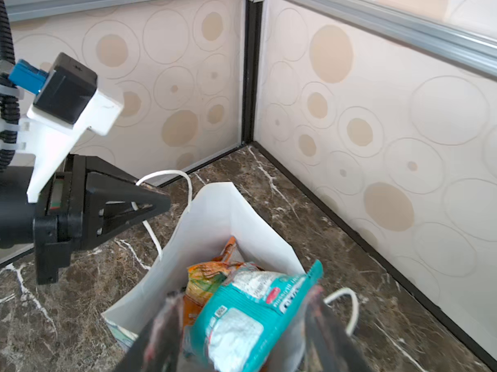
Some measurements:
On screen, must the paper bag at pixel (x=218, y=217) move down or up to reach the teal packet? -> down
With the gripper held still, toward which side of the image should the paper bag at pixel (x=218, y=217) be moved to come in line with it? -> right
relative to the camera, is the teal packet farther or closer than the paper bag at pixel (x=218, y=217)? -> closer
